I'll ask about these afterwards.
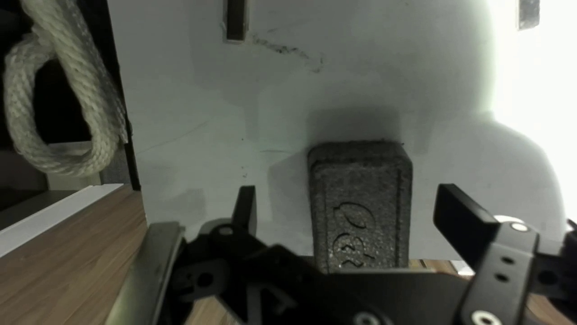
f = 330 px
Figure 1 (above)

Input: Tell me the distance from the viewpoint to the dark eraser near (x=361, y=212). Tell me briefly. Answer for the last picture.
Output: Roughly 15.5 centimetres from the viewpoint.
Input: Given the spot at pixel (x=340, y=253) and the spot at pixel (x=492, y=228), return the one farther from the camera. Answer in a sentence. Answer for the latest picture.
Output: The spot at pixel (x=340, y=253) is the more distant one.
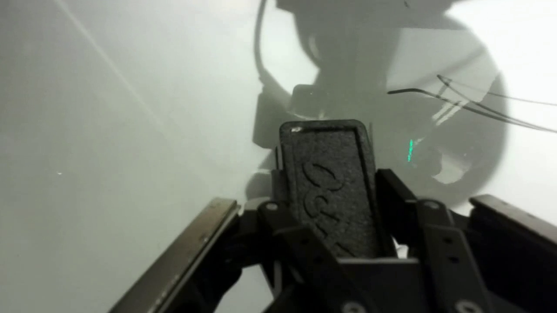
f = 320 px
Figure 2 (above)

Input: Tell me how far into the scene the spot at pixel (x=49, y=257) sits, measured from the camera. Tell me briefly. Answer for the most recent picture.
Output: Looks like 24.2 centimetres.
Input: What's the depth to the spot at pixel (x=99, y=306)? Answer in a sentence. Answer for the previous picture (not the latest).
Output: Its depth is about 57.8 centimetres.
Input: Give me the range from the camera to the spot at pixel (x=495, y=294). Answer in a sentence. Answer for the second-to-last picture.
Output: It's about 7.8 centimetres away.
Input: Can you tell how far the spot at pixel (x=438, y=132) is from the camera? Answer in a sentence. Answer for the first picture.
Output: It's 17.7 centimetres away.
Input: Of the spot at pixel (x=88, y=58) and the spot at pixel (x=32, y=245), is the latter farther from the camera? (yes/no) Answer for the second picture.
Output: no
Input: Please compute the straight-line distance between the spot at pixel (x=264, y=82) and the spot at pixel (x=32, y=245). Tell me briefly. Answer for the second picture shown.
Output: About 22.4 centimetres.
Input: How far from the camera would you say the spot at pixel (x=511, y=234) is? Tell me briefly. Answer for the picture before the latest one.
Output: Estimated at 11.3 centimetres.
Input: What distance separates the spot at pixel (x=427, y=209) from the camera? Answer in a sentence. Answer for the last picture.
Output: It's roughly 12.2 centimetres from the lens.
